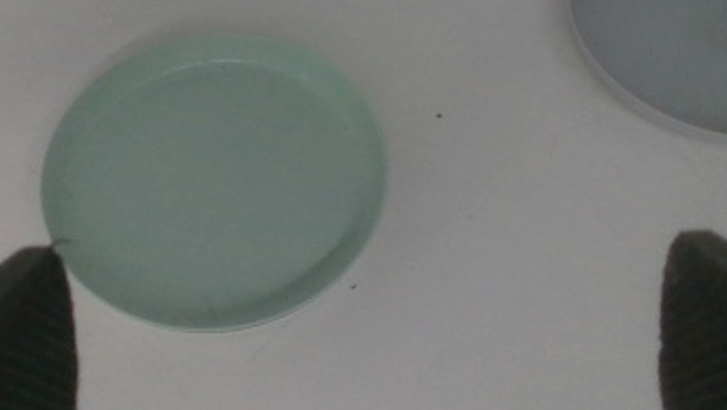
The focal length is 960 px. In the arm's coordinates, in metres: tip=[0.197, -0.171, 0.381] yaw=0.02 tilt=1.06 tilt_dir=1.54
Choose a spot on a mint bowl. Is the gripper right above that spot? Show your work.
Mint bowl: pixel (220, 178)
Where the gripper would land: below the image
Error right in the image ~ -0.044 m
Error up in the image ~ 0.242 m
Image right, in the arm's axes = (cos(yaw), sin(yaw)) = (cos(0.02), sin(0.02)) = (1.000, 0.020)
Image up, in the arm's axes = (-sin(yaw), cos(yaw)) = (-0.020, 1.000)
Move = error right * image right + error up * image up = -0.044 * (1.000, 0.020) + 0.242 * (-0.020, 1.000) = (-0.049, 0.241) m
New position = tip + move = (0.197, -0.171) + (-0.049, 0.241) = (0.148, 0.070) m
Length of the move = sqrt((-0.049)**2 + 0.241**2) = 0.246 m
Lined up (within 0.02 m)? 0.246 >= 0.02, so no
